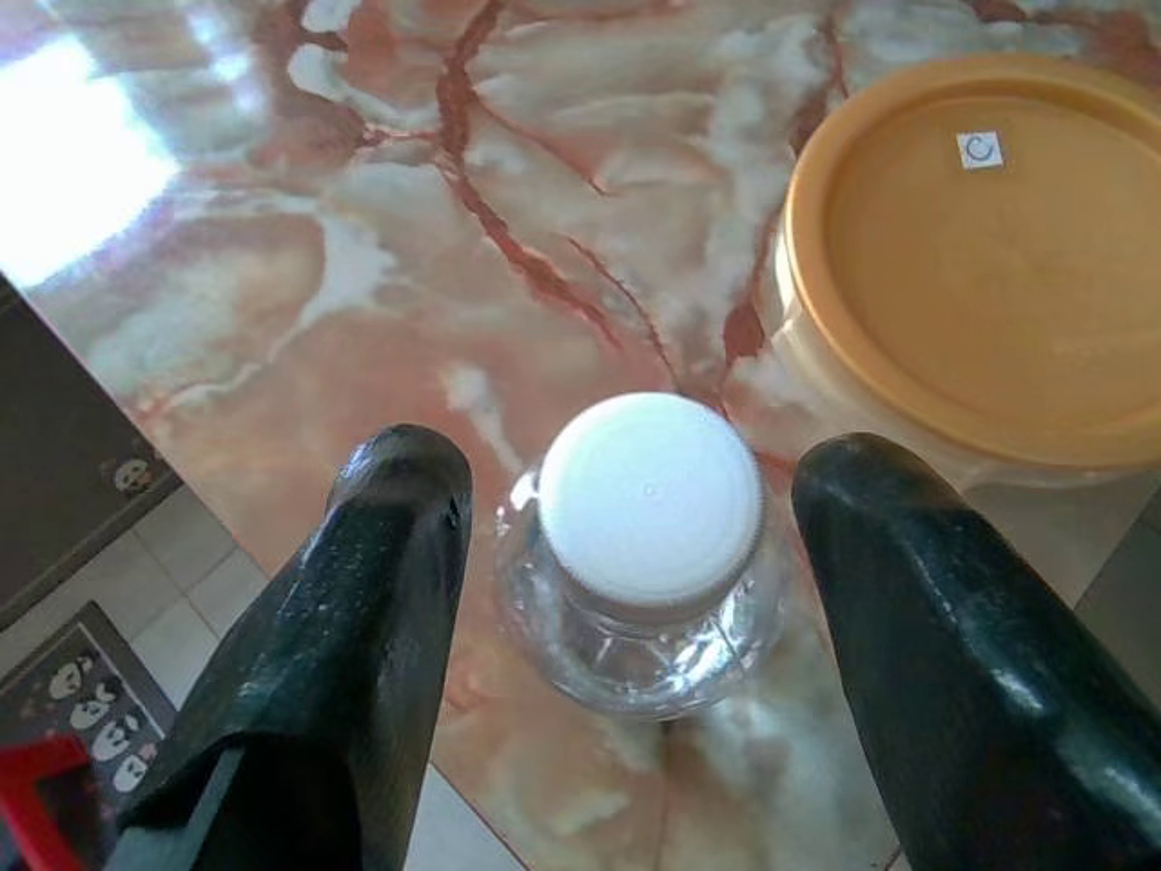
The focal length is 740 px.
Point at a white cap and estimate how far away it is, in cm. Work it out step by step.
Location: (650, 481)
Edges: (539, 501), (762, 501)
Size in the image = 762 - 539 = 223 px
Actual size ≈ 2.5 cm
Depth = focal length * actual size / size in the image = 740 * 2.5 / 223 = 8.3 cm
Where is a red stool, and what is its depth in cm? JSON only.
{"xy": [39, 835], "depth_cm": 77.1}
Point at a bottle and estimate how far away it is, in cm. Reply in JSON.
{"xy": [646, 561], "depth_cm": 7.9}
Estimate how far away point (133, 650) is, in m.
0.927
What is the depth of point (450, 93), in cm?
29.0
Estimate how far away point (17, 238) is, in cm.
27.4
